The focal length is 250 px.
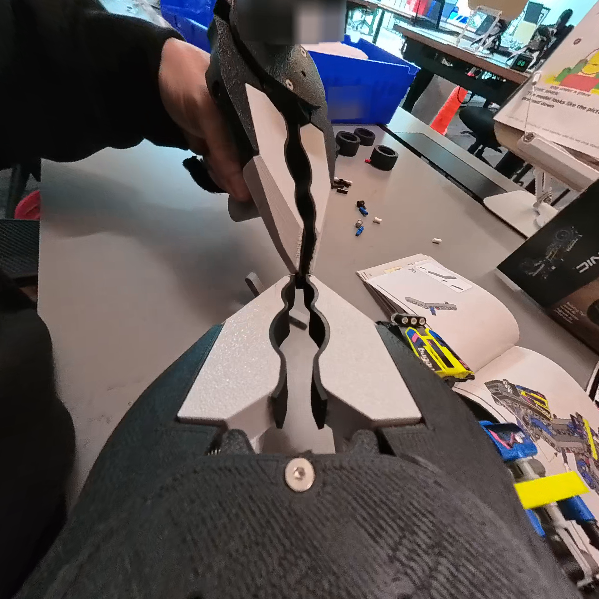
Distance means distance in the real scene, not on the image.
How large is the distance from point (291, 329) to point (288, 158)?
12.8cm

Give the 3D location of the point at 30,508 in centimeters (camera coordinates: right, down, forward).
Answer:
(-12.4, 9.6, 11.5)

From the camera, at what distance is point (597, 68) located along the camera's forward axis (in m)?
0.30

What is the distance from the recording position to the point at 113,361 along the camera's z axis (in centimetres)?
17.0

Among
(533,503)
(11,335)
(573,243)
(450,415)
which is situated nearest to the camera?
(450,415)

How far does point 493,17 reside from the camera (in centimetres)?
135.6

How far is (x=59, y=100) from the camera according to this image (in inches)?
7.16

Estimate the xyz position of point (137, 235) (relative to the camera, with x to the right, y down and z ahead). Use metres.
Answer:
(-0.154, -0.061, 0.239)

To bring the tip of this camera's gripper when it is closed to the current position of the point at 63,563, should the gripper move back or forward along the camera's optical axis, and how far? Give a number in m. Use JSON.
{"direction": "back", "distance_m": 0.111}

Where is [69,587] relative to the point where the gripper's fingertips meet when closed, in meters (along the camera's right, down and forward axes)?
(-0.034, 0.057, -0.115)

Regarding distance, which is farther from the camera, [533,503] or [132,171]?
[132,171]

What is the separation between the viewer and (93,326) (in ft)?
0.59

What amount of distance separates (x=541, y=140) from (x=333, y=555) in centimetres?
47.0

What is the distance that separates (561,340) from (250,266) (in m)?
0.34

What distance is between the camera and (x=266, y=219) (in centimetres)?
14.4

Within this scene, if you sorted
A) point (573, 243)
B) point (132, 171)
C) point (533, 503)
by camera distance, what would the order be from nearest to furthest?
1. point (533, 503)
2. point (573, 243)
3. point (132, 171)

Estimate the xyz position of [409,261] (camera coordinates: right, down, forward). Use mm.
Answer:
(129, -45, 296)

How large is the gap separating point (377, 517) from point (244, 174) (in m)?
0.15

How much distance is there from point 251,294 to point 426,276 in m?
0.19

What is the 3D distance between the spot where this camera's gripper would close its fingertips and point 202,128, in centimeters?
12.2

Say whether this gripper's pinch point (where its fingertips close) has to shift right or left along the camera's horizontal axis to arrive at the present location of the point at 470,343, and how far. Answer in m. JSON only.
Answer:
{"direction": "right", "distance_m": 0.146}

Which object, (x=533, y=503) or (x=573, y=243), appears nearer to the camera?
(x=533, y=503)

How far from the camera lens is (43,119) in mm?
187

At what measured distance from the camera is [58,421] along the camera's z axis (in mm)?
142

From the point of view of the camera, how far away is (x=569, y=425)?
191mm

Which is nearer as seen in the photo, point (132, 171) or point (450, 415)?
point (450, 415)

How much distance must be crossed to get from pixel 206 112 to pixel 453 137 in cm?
361.9
